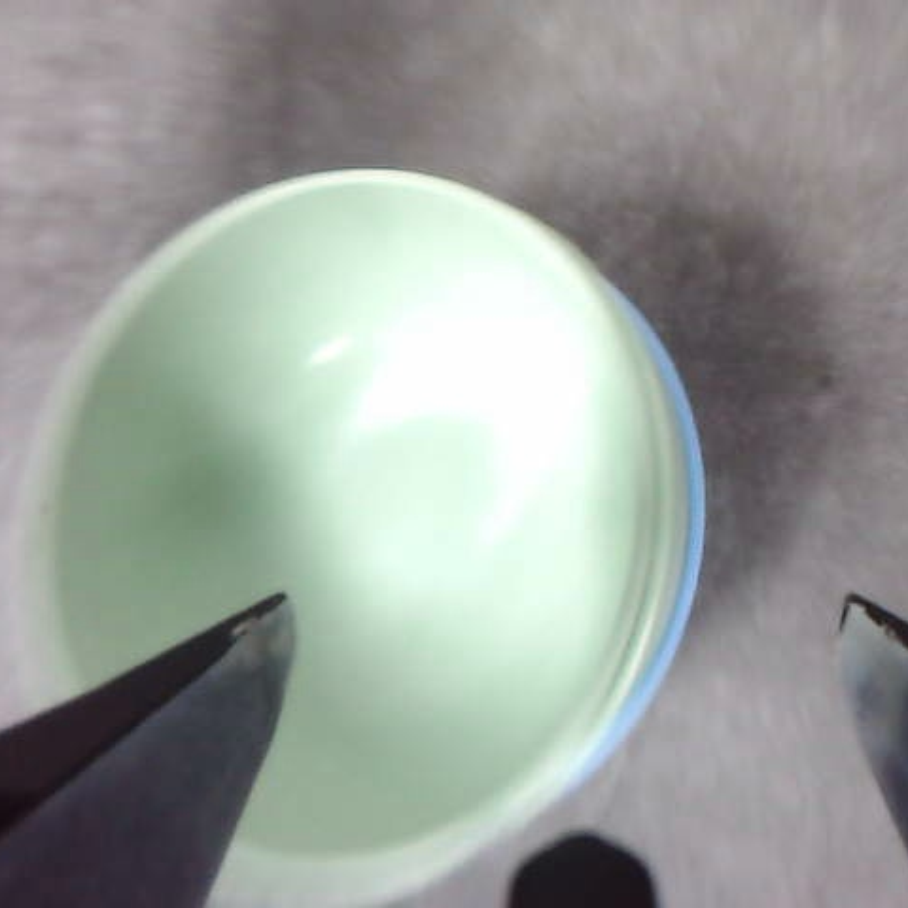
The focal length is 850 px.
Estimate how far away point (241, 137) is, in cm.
30.7
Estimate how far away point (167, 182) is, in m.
0.316
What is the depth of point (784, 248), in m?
0.232
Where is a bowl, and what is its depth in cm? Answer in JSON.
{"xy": [475, 591], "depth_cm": 19.9}
